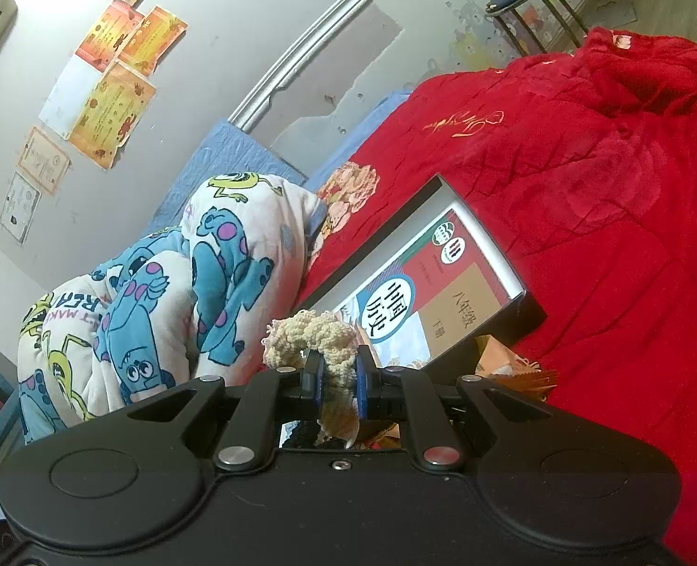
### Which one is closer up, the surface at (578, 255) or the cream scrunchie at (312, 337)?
cream scrunchie at (312, 337)

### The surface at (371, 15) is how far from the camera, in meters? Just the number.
1.040

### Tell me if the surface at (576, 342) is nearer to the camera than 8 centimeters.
no

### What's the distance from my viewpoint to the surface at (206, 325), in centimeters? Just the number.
56.8

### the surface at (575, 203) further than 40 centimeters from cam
no

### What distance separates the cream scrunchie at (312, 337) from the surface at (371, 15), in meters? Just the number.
1.374

